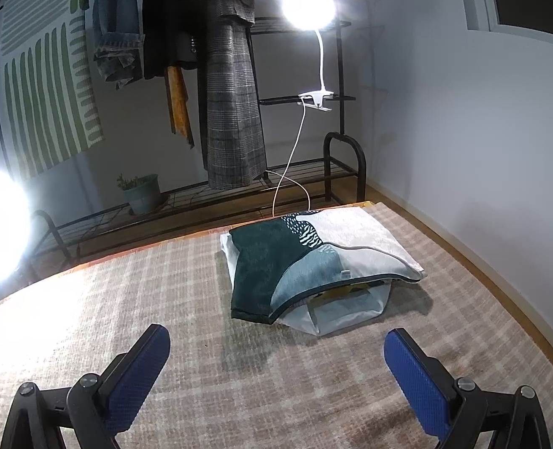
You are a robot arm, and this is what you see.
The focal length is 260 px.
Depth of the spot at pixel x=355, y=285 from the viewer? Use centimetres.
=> about 34.4 centimetres
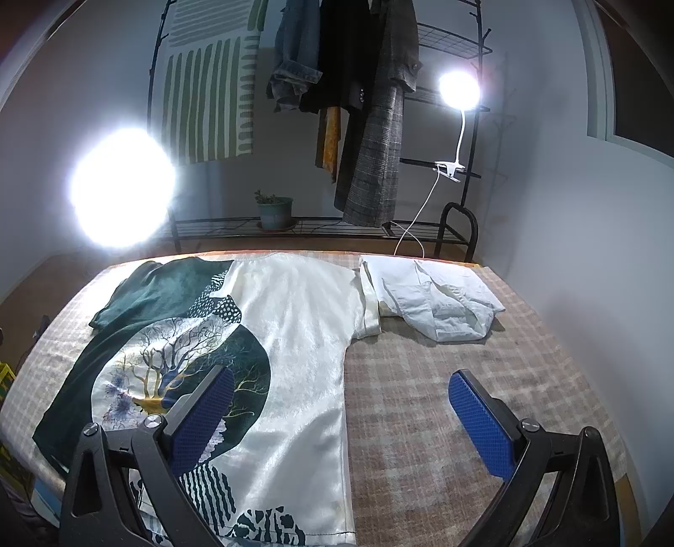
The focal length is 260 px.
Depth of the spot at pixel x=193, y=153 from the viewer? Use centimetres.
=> about 83.1 centimetres
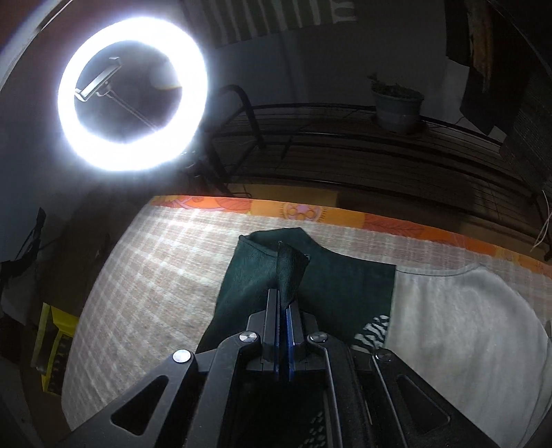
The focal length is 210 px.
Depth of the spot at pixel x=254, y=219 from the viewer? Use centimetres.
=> about 28.2 centimetres
